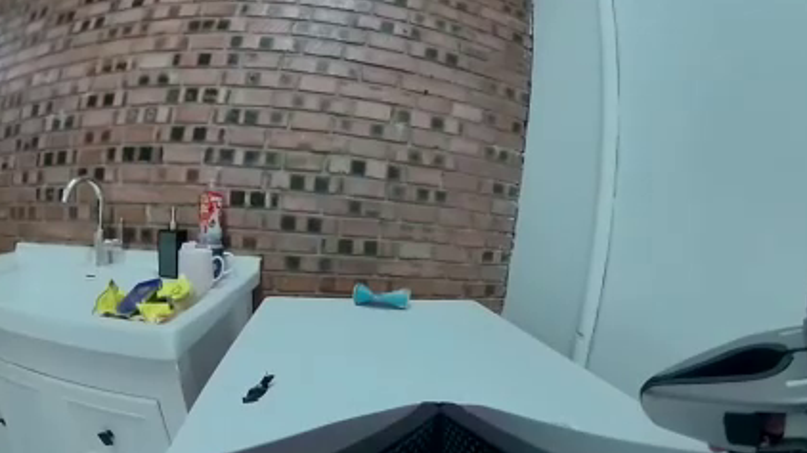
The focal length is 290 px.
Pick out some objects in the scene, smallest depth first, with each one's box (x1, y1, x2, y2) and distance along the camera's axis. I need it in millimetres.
1. yellow snack package: [155, 277, 191, 302]; 416 mm
2. black soap bottle: [157, 206, 185, 279]; 591 mm

